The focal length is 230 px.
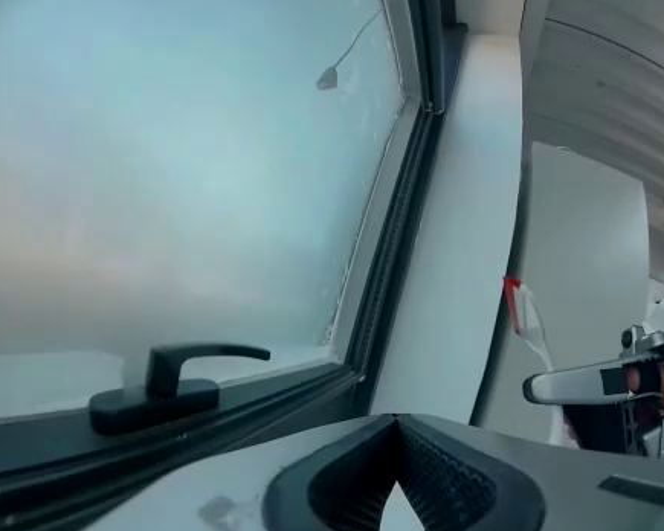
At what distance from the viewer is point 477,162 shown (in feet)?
1.826

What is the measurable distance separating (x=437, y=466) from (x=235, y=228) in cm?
27.2

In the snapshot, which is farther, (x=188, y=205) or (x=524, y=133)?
(x=524, y=133)

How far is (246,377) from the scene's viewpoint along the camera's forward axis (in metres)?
0.274

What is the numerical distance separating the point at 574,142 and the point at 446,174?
1.645 m

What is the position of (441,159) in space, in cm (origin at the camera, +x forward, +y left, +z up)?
(60.7, -30.3, 32.3)

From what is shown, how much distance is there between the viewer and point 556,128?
1.131 metres

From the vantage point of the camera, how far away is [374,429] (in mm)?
80

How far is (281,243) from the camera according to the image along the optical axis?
329mm

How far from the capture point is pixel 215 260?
0.244m

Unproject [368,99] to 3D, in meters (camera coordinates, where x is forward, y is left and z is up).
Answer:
(0.441, -0.059, 0.348)

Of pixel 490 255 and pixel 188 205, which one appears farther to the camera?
pixel 490 255

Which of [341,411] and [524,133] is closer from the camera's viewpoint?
[341,411]

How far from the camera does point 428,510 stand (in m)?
0.058

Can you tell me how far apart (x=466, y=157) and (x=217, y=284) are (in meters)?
0.683

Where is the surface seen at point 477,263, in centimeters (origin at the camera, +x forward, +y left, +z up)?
(49.1, -34.8, 1.5)

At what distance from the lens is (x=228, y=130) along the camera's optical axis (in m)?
0.225

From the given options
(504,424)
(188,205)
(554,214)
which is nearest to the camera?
(188,205)

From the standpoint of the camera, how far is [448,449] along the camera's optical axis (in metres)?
0.055

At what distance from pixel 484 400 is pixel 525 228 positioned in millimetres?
459

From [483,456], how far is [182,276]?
0.256m

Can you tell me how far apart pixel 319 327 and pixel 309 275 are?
0.381 feet

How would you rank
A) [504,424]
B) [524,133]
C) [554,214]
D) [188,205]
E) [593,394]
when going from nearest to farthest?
1. [593,394]
2. [188,205]
3. [504,424]
4. [554,214]
5. [524,133]
